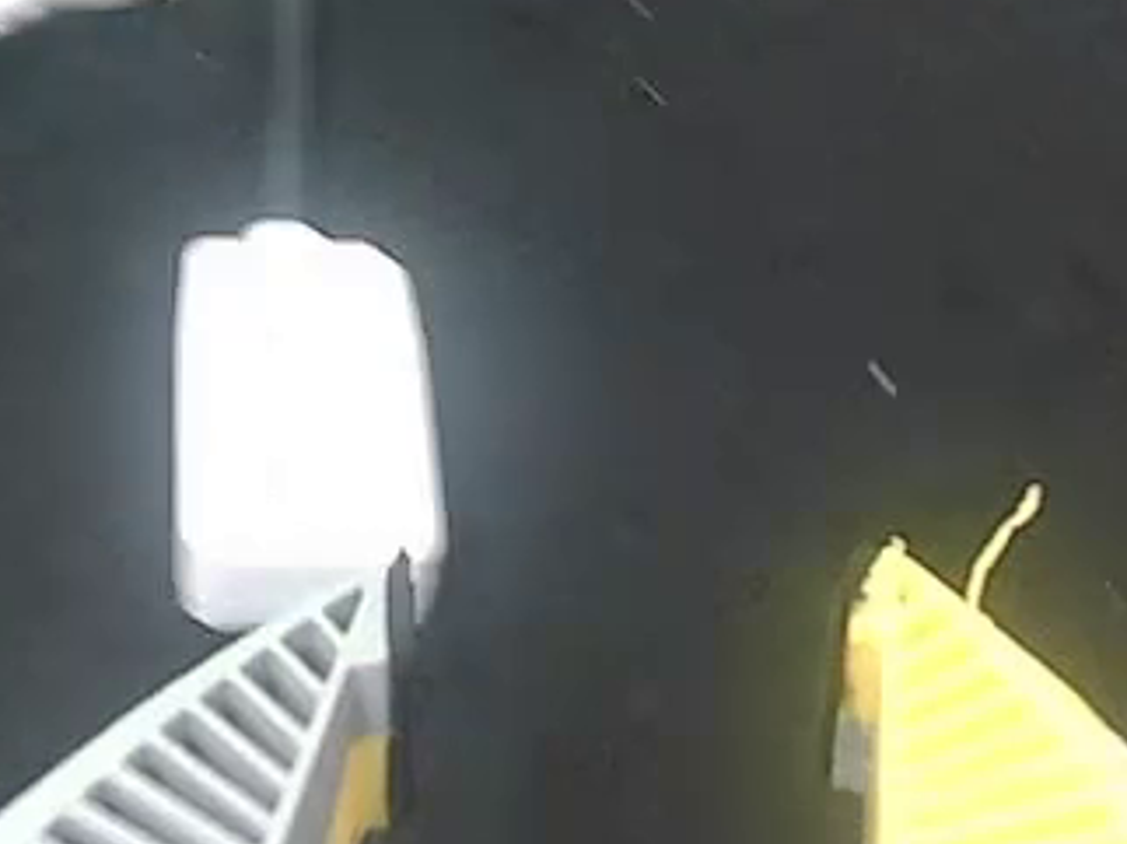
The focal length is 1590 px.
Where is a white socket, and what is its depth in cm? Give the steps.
Location: (295, 418)
Opposite edges: (171, 429), (433, 415)
Apparent size = sqrt((433 - 171)**2 + (429 - 415)**2) = 262 px
Real size ~ 3.3 cm
Depth = focal length * real size / apparent size = 1590 * 3.3 / 262 = 20.0 cm
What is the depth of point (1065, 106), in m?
0.29
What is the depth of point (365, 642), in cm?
11.2
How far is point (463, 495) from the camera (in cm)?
21.6
